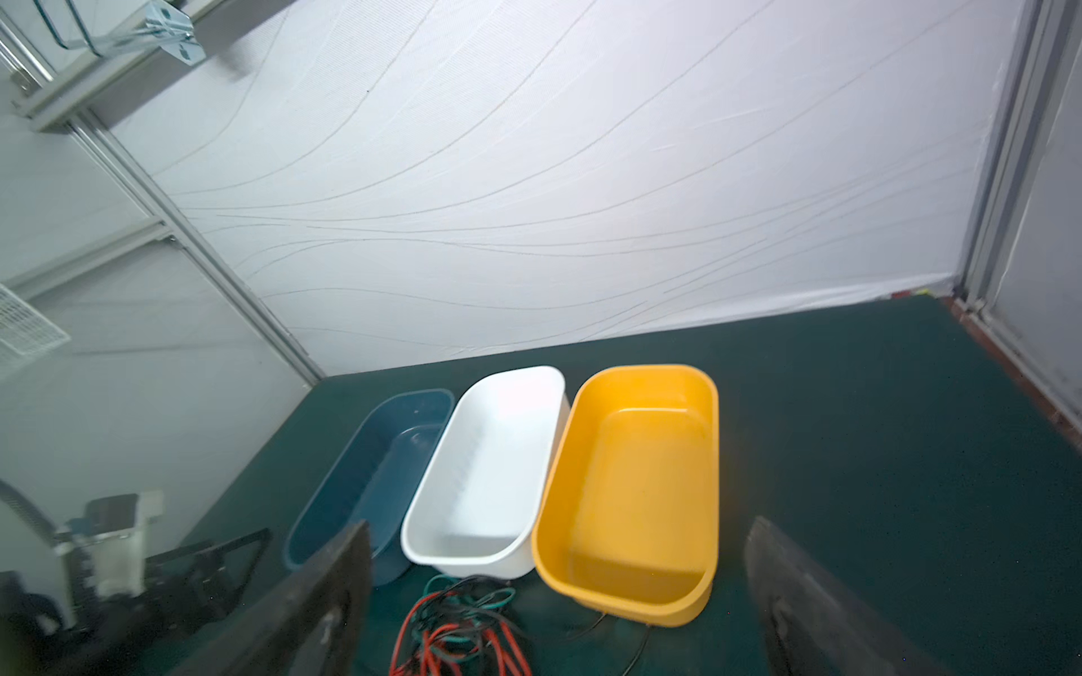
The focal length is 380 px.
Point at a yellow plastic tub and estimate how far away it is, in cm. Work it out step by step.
Location: (625, 533)
Opposite edges: (609, 612), (670, 365)
Size in the image = √((670 − 609)² + (612 − 365)²) = 254 px
Real size ≈ 24.8 cm
Distance = focal length × real size ÷ size in the image = 380 × 24.8 ÷ 254 = 37.1 cm
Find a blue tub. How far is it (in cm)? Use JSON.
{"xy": [366, 489], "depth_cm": 55.8}
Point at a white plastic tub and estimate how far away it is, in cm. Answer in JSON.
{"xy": [475, 505], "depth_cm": 48.0}
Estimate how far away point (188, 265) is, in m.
0.717
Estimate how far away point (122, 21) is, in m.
0.476
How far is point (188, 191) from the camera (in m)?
0.669
